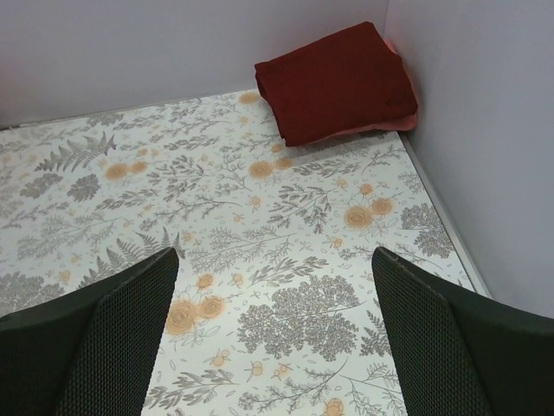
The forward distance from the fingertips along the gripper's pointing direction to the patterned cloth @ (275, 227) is 22.2cm.
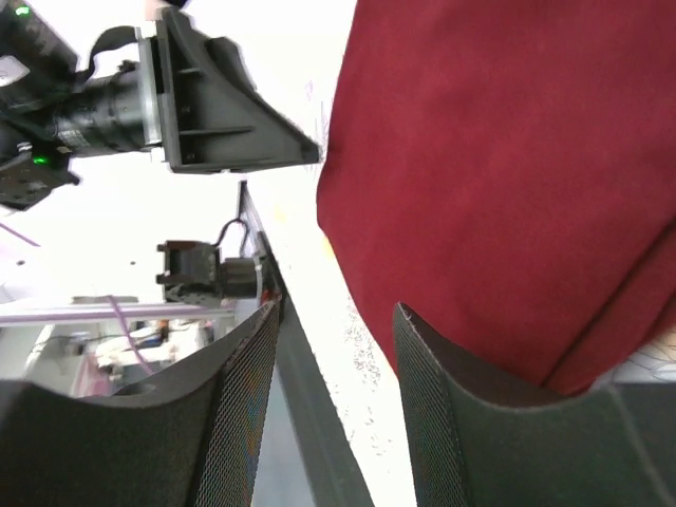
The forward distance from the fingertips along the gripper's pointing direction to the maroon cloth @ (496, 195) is 2.7cm.
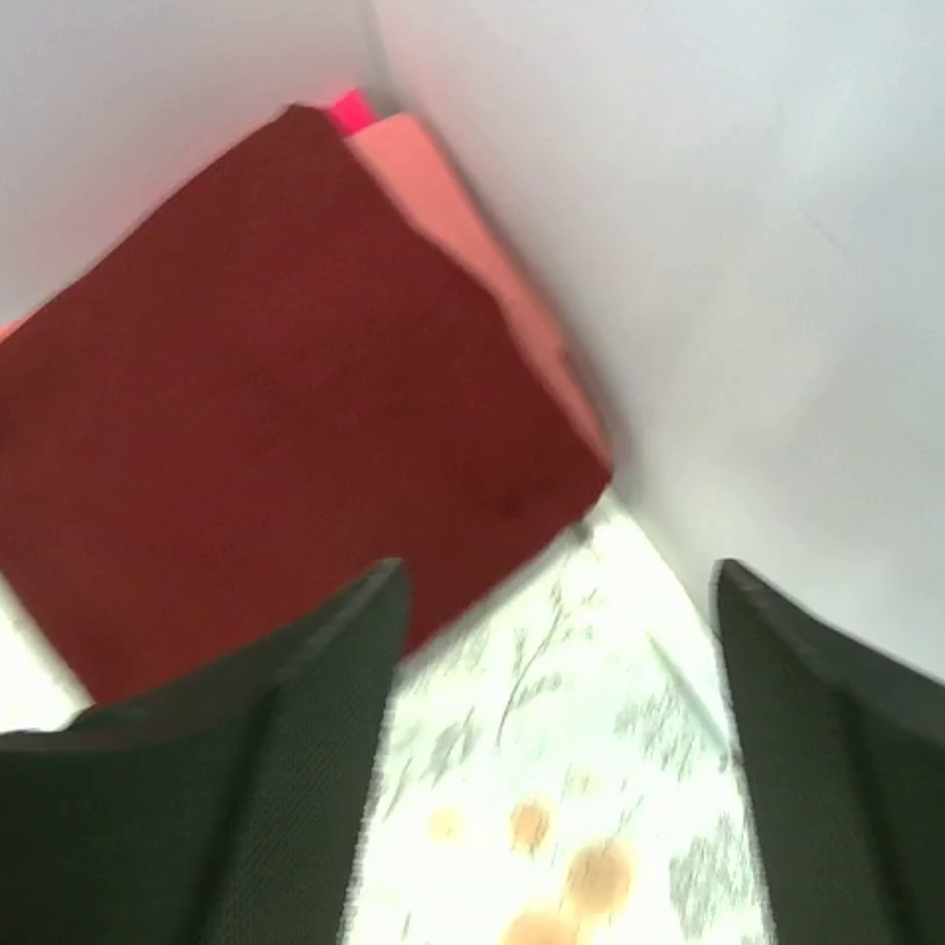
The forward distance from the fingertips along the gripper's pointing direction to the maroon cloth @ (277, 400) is 14.2cm.
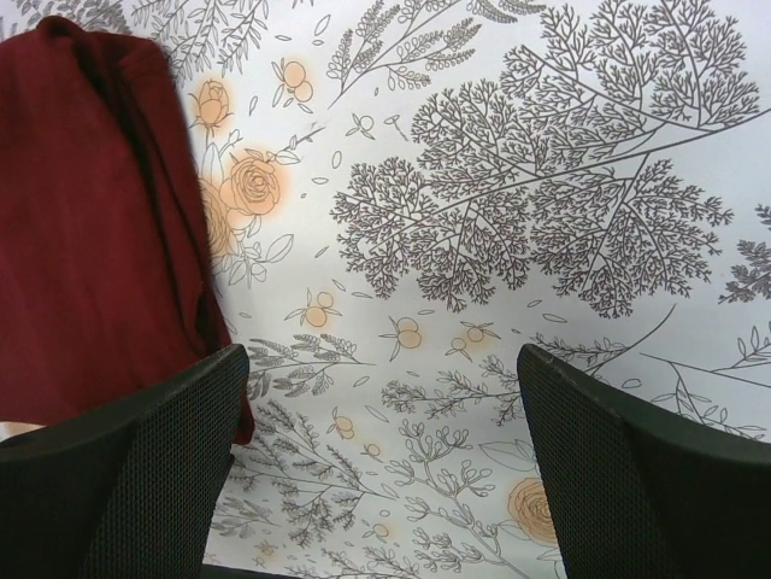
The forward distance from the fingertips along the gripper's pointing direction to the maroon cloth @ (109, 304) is 6.8cm.
